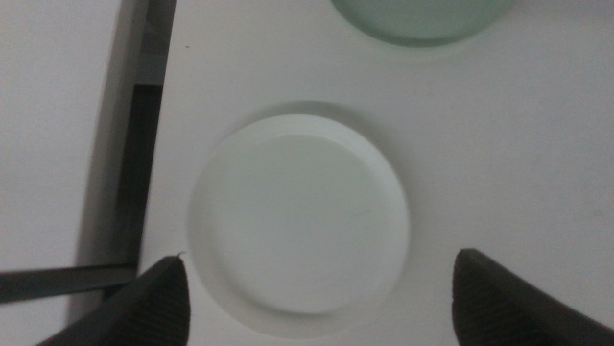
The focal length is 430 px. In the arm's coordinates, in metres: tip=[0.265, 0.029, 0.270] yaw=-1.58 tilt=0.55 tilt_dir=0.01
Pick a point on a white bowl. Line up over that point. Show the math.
White bowl: at (299, 226)
Going straight down, the gripper lands at: (319, 265)
Offset right in the image ≈ -0.016 m
Offset up in the image ≈ 0.033 m
Image right, in the arm's axes = (cos(yaw), sin(yaw)) = (cos(-1.58), sin(-1.58)) = (-0.009, -1.000)
Image up, in the arm's axes = (-sin(yaw), cos(yaw)) = (1.000, -0.009)
Move = offset right × image right + offset up × image up = -0.016 × (-0.009, -1.000) + 0.033 × (1.000, -0.009) = (0.033, 0.016) m
Target = tip + move = (0.265, 0.029) + (0.033, 0.016) = (0.298, 0.045) m
Length of the move = √(0.033² + 0.016²) = 0.037 m
Already lined up (within 0.02 m)? 0.037 ≥ 0.02, so no
